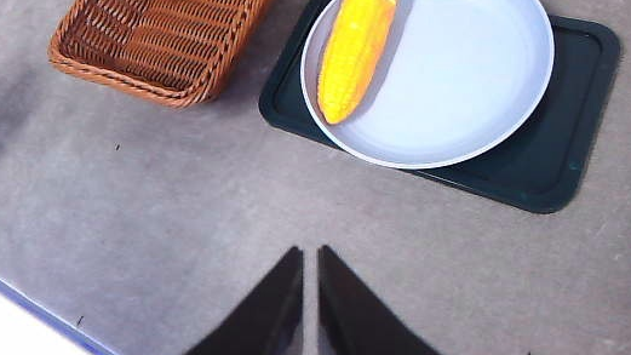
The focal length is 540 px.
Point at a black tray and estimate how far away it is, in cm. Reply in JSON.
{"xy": [531, 173], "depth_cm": 39.8}
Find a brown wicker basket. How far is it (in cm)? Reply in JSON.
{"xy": [167, 47], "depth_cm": 54.3}
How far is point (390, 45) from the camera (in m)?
0.476
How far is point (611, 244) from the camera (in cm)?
36.5
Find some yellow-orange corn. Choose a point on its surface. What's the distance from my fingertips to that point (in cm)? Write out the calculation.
Where the fingertips would meet: pixel (312, 261), depth ≈ 12.3 cm
Yellow-orange corn: pixel (361, 29), depth ≈ 44.0 cm
Ahead = object depth - fingertip depth = 44.0 - 12.3 = 31.7 cm
Right of the fingertips ≈ 4.2 cm
Down from the fingertips ≈ -11.1 cm
Distance = √(ahead² + right² + down²) = √(31.7² + 4.2² + (-11.1)²) = 33.8 cm
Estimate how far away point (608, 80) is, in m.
0.407
